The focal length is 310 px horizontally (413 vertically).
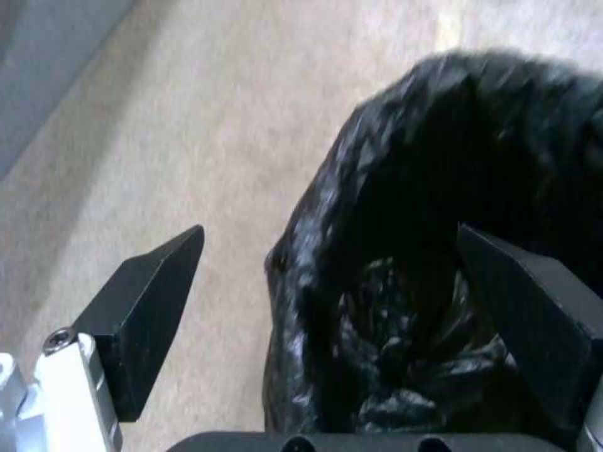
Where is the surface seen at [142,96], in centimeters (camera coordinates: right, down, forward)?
(-25.6, -15.8, 48.6)

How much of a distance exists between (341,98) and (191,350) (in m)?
0.355

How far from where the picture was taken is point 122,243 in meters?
0.420

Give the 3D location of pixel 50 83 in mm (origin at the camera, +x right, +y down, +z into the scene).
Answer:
(-376, -162, 452)

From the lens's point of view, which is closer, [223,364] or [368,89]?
[223,364]

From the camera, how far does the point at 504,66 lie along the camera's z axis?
0.171 m

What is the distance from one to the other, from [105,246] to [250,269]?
202 millimetres

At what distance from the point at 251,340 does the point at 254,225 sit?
0.118 m

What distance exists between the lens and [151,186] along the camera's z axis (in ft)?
1.456

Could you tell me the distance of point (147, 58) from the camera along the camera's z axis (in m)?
0.507

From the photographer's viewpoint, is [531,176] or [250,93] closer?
[531,176]

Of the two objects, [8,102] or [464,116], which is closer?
[464,116]

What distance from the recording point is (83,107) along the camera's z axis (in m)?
0.477

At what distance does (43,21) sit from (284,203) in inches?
14.73

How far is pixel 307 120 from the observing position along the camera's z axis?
47.8 cm

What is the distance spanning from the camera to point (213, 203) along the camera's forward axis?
439 millimetres

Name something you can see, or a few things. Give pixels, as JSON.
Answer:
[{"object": "black bag liner", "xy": [402, 188]}]

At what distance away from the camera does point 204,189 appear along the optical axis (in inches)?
17.48
